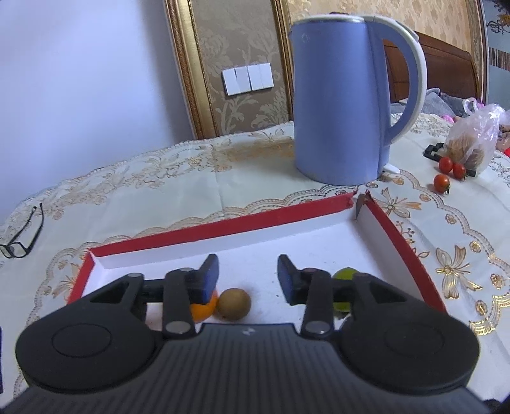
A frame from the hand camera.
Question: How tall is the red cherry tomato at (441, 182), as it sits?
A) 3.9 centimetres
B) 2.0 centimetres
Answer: B

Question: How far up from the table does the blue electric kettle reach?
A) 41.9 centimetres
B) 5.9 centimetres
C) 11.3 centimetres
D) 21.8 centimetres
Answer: D

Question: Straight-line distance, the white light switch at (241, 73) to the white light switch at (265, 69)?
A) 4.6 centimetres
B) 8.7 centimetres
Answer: B

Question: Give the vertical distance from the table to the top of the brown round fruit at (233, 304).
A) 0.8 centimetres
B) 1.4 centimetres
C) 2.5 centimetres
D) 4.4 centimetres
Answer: C

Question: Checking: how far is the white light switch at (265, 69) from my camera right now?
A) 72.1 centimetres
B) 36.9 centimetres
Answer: A

